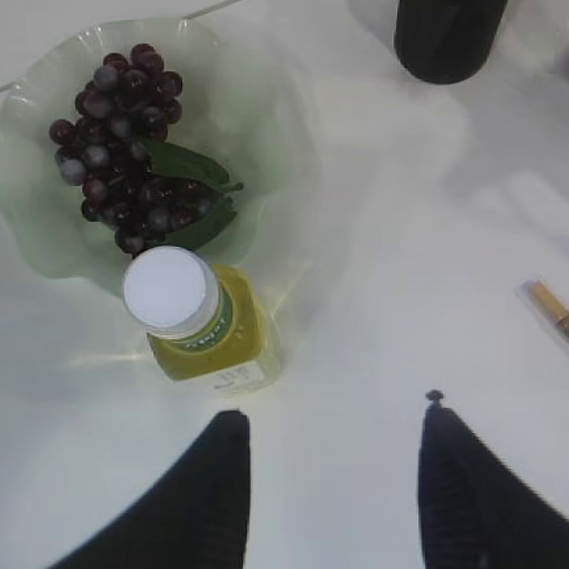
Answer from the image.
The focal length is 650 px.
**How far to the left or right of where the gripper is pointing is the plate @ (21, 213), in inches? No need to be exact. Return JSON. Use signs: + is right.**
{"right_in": -9}

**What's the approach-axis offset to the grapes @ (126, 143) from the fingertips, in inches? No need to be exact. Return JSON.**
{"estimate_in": 15}

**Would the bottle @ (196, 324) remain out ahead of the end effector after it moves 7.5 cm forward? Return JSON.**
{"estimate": true}

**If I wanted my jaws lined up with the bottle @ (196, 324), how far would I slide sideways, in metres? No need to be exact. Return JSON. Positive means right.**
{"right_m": -0.06}

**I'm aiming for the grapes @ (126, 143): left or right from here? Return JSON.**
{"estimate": "left"}

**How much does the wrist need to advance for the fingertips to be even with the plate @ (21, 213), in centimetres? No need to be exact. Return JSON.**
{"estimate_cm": 35}

